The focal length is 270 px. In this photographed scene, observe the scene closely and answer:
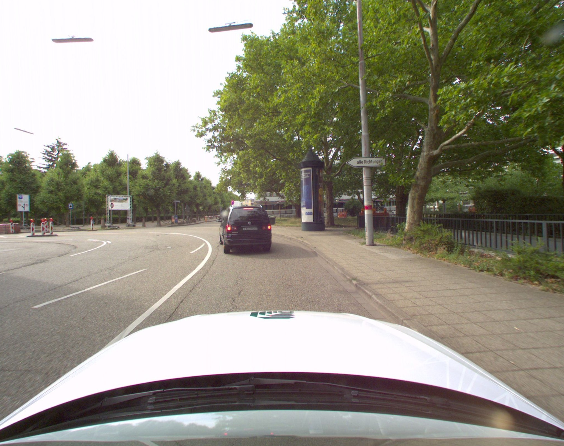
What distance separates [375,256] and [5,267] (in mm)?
11539

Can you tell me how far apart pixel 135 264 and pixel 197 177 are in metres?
50.4

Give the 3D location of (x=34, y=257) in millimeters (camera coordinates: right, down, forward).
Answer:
(-9761, 1344, 10131)

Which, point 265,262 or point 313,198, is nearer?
point 265,262

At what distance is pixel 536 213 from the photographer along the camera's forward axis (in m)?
11.9

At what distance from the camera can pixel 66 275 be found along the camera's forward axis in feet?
21.7

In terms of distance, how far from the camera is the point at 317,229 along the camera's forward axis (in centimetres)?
1704

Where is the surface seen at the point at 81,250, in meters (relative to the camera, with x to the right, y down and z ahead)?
(-9.04, 1.24, 11.68)

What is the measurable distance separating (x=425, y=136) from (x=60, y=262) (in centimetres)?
1289

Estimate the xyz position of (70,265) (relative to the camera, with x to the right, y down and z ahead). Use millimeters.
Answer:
(-6619, 1305, 8092)

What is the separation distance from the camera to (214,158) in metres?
17.5

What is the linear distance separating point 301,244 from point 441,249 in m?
5.47

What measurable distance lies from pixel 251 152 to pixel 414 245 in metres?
14.0

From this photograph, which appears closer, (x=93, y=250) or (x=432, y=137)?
(x=432, y=137)

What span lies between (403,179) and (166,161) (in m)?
33.9

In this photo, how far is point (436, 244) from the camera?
8001mm

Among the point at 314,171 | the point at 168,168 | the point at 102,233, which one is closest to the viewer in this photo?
the point at 314,171

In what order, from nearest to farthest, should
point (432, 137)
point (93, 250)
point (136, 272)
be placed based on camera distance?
point (136, 272)
point (432, 137)
point (93, 250)

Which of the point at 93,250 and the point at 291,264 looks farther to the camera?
the point at 93,250

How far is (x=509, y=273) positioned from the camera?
16.7 ft

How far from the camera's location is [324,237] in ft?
42.6

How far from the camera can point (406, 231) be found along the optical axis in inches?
363

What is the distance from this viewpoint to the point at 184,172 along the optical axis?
42186 mm
